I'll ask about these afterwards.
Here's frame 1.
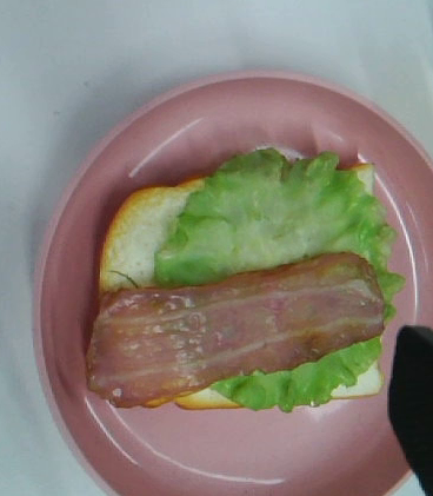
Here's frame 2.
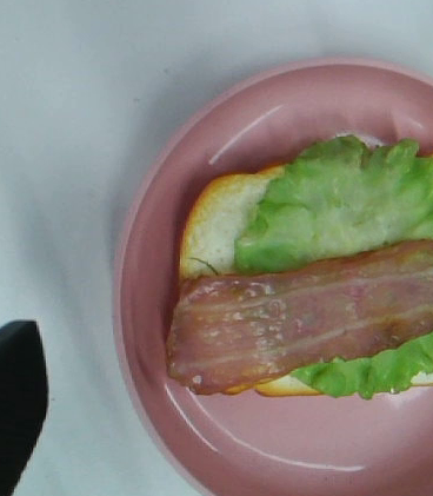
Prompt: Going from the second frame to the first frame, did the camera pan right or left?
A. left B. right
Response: B

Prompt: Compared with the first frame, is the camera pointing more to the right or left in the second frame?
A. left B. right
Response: A

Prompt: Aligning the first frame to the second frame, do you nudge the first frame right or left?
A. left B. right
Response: B

